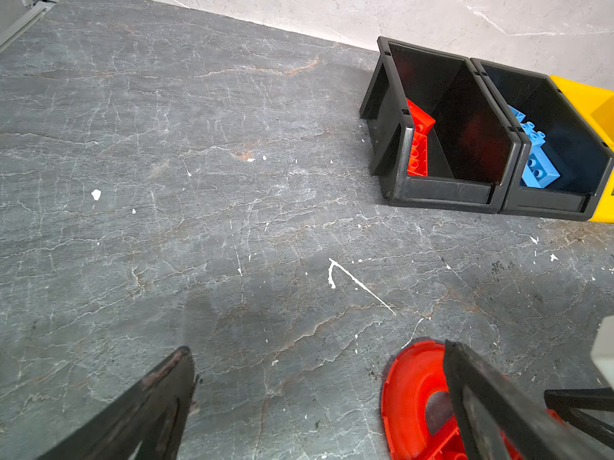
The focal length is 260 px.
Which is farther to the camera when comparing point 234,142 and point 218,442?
point 234,142

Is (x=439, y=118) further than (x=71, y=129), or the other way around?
(x=439, y=118)

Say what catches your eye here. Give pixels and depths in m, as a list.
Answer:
- arch [409,390]: 0.178 m

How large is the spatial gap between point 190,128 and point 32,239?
0.151 meters

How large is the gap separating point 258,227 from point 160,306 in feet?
0.296

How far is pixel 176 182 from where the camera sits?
242mm

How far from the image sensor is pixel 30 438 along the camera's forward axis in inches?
6.04

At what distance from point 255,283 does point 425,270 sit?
6.08 inches

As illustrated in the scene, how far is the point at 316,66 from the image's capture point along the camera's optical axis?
0.370 m

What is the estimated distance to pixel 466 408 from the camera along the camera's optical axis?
84mm

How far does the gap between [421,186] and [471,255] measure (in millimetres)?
90

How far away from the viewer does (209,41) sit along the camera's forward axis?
1.168 ft

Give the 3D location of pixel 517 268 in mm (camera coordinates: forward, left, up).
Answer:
(255, -218, -38)

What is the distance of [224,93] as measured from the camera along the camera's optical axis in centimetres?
31.0

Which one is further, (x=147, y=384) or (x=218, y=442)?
(x=218, y=442)

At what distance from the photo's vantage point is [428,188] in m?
0.232

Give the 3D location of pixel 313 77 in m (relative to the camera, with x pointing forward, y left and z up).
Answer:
(0.357, -0.010, 0.203)

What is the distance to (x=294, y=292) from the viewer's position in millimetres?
210
